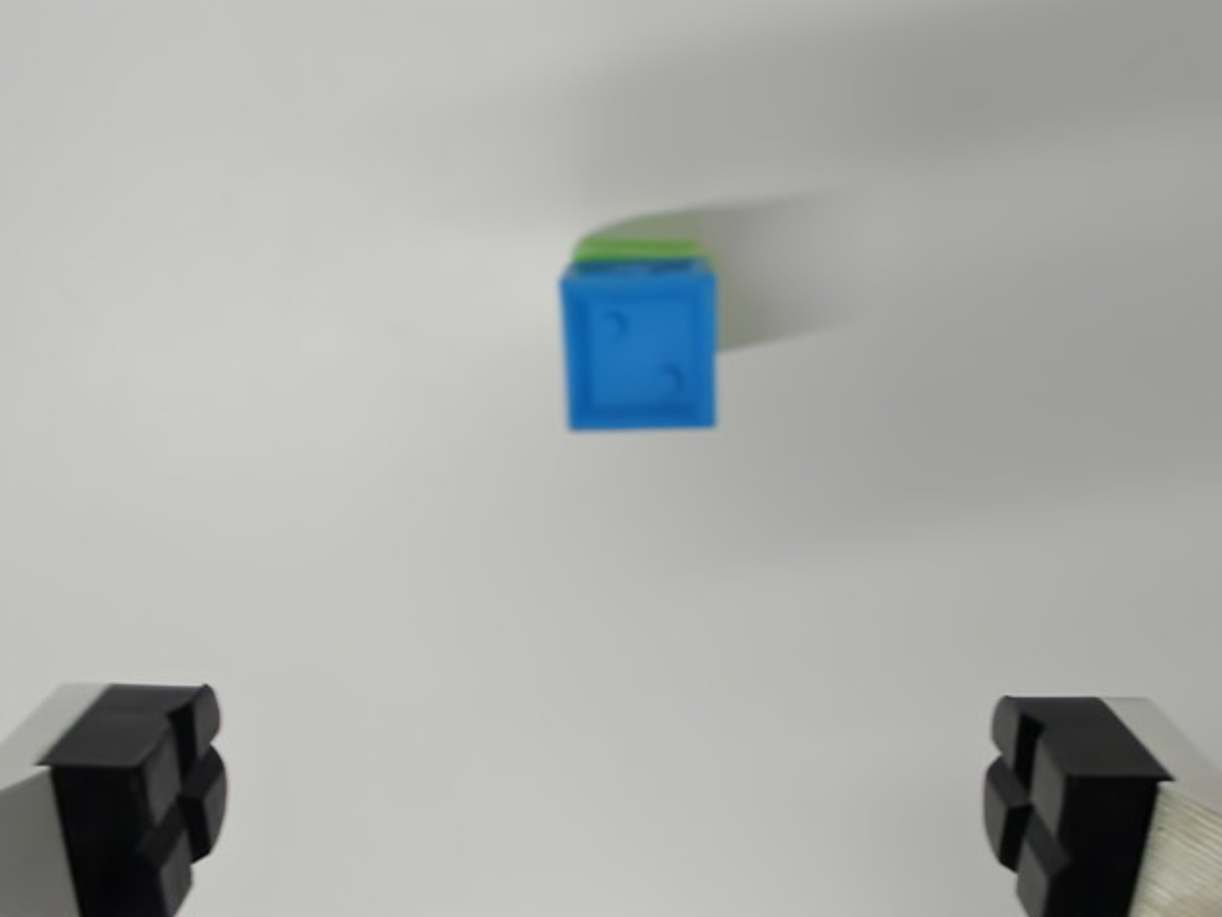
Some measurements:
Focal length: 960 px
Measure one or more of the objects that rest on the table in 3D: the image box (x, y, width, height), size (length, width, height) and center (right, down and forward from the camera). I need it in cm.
1. blue and green block: [561, 239, 155, 191], [6.0, 5.2, 10.4], [1.2, -5.4, 38.5] cm

